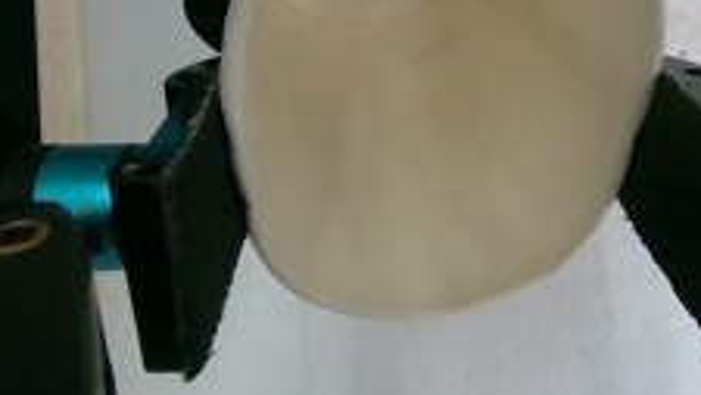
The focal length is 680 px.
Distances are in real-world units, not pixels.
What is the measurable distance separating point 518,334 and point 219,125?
5.22 inches

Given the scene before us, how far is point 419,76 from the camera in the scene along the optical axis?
0.143 m

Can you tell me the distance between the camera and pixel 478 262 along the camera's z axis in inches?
4.39

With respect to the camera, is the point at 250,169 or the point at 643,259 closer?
the point at 250,169

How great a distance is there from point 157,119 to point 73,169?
11.4cm

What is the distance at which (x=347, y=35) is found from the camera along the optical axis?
6.05 inches

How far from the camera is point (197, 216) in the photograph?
83 millimetres

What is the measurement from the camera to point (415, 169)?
0.126 m

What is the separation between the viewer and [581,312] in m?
0.197

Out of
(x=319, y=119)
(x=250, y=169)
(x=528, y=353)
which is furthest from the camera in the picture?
(x=528, y=353)

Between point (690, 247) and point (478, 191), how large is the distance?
0.039 meters

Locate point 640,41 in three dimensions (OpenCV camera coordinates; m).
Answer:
(0.042, -0.023, 0.095)

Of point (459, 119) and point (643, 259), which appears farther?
point (643, 259)

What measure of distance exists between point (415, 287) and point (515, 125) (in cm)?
3.8

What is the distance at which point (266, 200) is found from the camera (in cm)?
9.7

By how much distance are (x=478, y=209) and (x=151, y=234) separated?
0.061 m

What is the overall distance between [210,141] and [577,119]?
0.062m

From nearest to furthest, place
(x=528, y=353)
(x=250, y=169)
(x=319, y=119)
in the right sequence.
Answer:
(x=250, y=169)
(x=319, y=119)
(x=528, y=353)

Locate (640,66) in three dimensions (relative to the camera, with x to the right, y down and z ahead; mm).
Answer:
(43, -19, 97)

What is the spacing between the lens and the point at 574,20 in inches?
4.27

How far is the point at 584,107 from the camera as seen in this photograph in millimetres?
111

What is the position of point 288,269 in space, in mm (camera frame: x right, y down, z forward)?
(-9, 10, 98)

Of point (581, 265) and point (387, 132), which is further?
point (581, 265)
